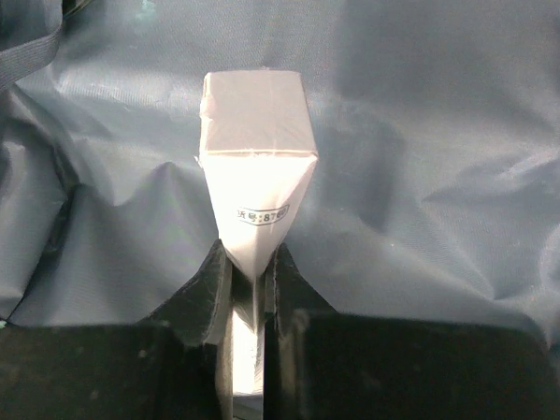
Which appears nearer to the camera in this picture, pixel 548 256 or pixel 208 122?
pixel 208 122

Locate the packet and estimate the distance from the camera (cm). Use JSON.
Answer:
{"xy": [258, 159], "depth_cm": 8.8}

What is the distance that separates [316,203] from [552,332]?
5.51 inches

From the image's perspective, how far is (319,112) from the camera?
0.20m

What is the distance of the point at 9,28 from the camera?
8.67 inches

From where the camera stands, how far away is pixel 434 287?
0.24 m

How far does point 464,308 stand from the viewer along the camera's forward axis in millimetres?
235

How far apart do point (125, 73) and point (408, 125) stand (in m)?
0.15

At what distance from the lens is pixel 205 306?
0.283 ft

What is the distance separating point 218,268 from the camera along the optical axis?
0.366 ft

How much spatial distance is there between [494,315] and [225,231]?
0.19 m

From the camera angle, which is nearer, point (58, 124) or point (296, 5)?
point (296, 5)

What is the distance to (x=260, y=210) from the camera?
0.329 ft

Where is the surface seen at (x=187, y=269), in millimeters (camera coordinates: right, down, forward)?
(-58, 37, 245)

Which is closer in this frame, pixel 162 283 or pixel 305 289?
pixel 305 289

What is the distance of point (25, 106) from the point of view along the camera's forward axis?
0.25 m

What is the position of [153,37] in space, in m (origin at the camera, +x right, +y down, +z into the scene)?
(-0.068, -0.092, 0.208)
